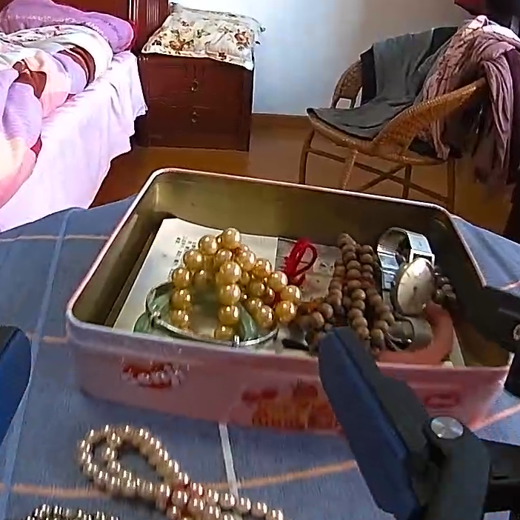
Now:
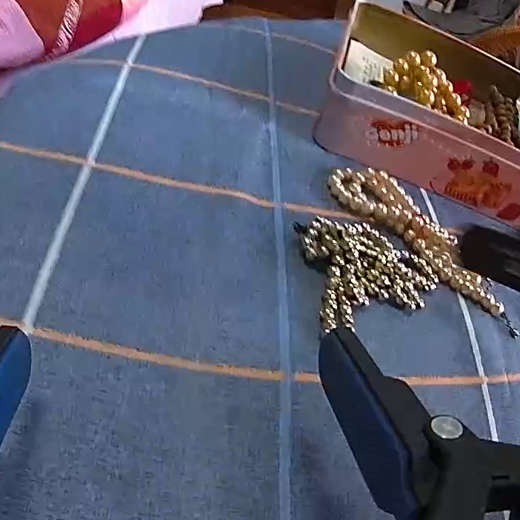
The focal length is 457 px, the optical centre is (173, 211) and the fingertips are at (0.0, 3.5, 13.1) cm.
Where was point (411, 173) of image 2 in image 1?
[201, 410]
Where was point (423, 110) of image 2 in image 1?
[181, 345]
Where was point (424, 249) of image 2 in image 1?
out of view
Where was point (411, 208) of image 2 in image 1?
[174, 477]
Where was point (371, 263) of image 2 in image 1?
out of view
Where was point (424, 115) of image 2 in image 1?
[182, 351]
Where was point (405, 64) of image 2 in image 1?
[198, 255]
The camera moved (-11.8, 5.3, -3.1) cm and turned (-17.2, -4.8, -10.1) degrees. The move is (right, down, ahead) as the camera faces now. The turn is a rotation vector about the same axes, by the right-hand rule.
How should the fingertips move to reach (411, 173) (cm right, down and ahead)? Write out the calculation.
Match in image 1: (201, 410)
Lens distortion: too large to triangulate
Depth by eye ≈ 23.5 cm
Right of the camera ≈ 13.6 cm
Down from the camera ≈ -2.2 cm
From the fingertips = (right, down, depth) - fingertips = (13.6, -2.2, 23.5) - (0.0, 3.5, 13.1) = (13.6, -5.7, 10.4) cm
Between the fingers? no
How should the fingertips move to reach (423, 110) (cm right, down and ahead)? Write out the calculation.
Match in image 1: (181, 345)
Lens distortion: too large to triangulate
Depth by eye ≈ 21.0 cm
Right of the camera ≈ 13.1 cm
Down from the camera ≈ -5.3 cm
From the fingertips = (right, down, depth) - fingertips = (13.1, -5.3, 21.0) - (0.0, 3.5, 13.1) = (13.1, -8.8, 7.9) cm
Between the fingers? no
